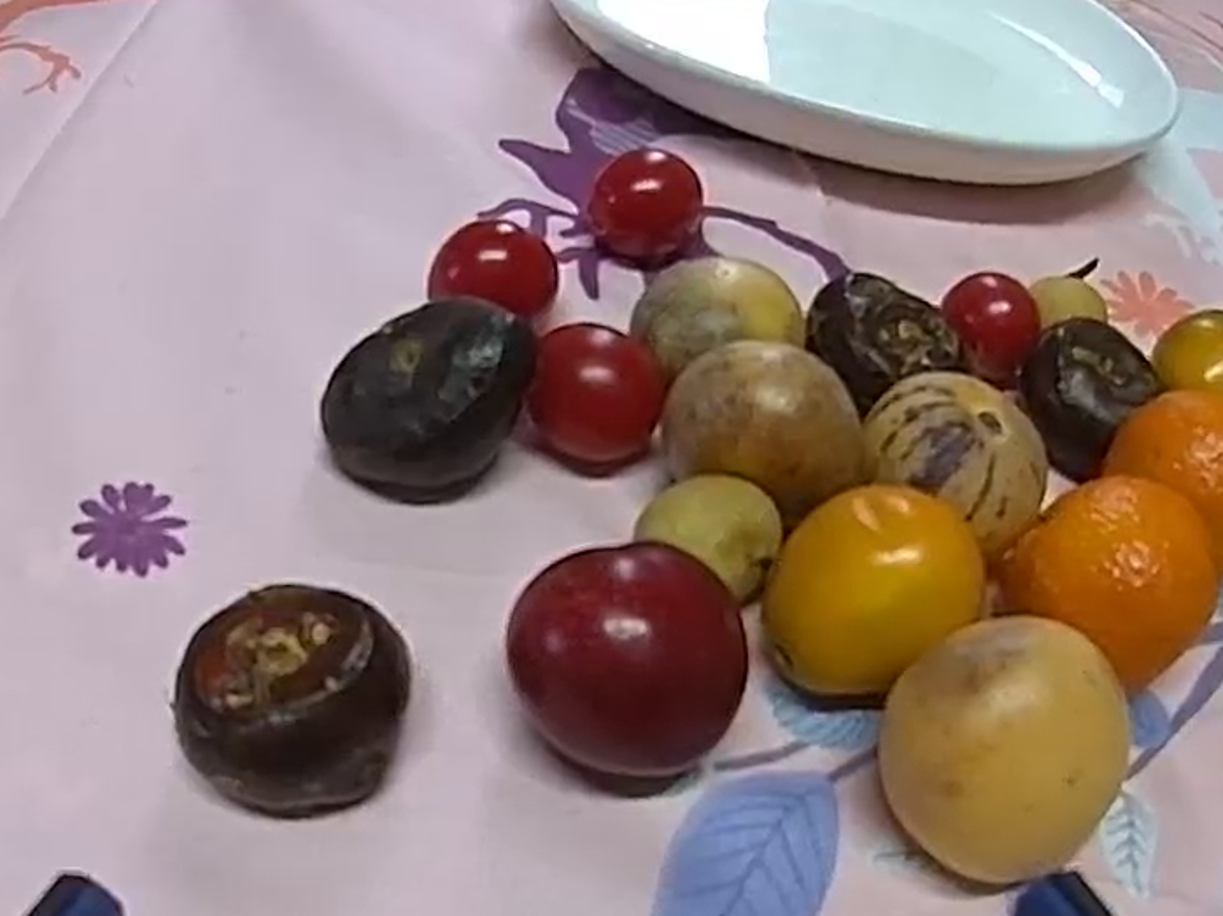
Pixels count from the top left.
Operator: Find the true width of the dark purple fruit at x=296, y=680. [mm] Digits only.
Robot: 39
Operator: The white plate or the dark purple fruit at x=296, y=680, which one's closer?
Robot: dark purple fruit
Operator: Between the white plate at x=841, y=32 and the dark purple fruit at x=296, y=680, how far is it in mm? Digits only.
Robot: 360
